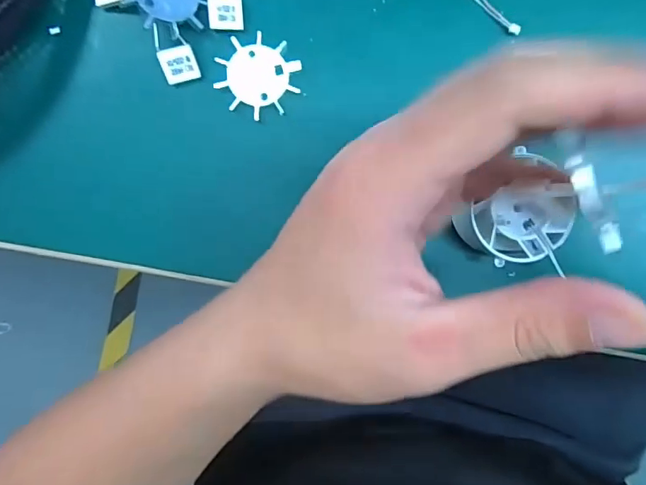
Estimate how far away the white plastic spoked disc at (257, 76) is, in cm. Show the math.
Endpoints: (258, 31), (258, 121)
Physical size ≈ 4.4 cm
Apparent size = 121 − 31 = 90 px
Focal length ≈ 490 px
Depth = focal length × physical size / apparent size = 490 × 4.4 / 90 = 24.0 cm
